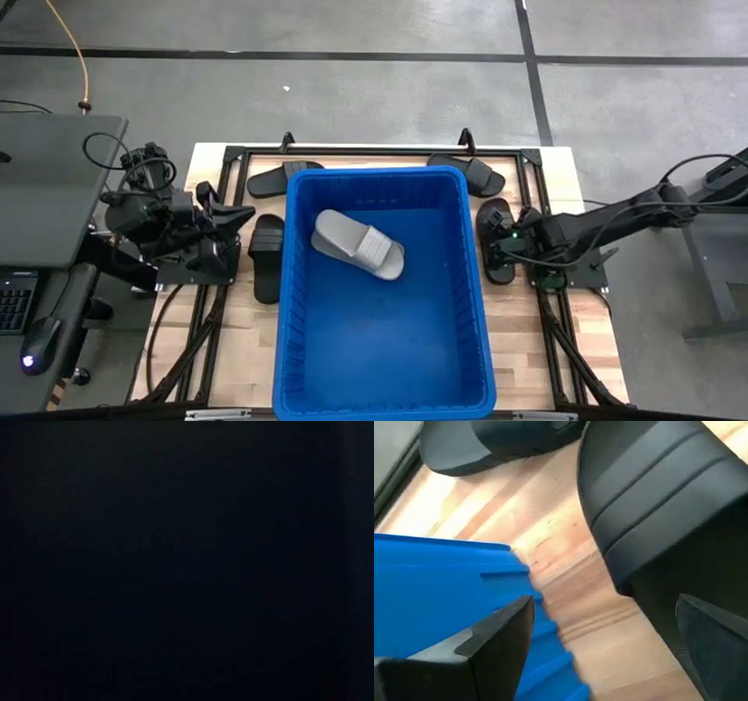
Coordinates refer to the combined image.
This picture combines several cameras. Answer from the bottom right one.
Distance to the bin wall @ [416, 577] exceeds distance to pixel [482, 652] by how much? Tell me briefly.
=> Approximately 10.1 cm.
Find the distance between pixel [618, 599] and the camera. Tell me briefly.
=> I'd estimate 20.8 cm.
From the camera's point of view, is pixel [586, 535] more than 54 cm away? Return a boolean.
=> False
